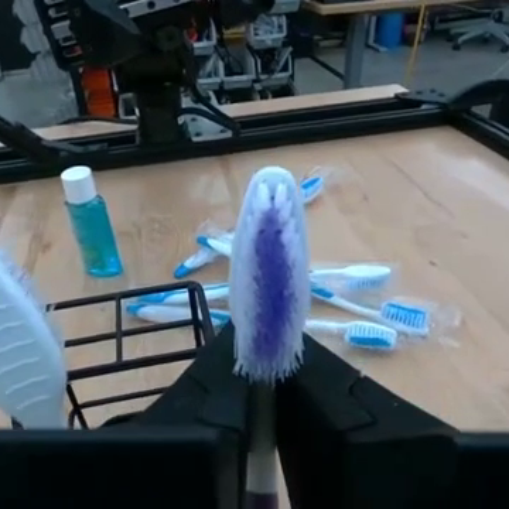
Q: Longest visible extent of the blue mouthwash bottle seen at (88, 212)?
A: 8.9 cm.
